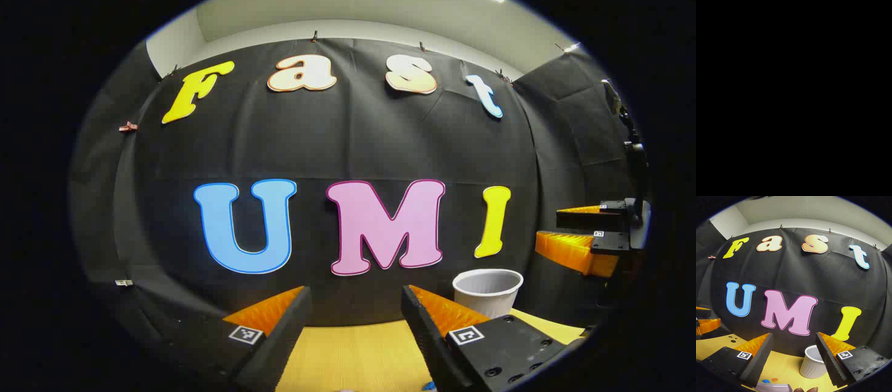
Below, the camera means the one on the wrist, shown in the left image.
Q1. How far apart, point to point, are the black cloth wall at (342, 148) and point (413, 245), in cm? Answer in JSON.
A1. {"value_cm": 35.1}

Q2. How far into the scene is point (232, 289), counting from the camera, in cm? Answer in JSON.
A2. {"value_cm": 45.4}

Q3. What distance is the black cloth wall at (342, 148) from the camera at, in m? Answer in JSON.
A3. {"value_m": 0.476}

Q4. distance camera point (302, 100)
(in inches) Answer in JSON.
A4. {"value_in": 18.6}

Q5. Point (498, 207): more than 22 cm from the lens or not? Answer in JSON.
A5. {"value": true}

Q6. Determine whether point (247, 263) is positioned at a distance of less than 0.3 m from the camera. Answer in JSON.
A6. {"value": false}

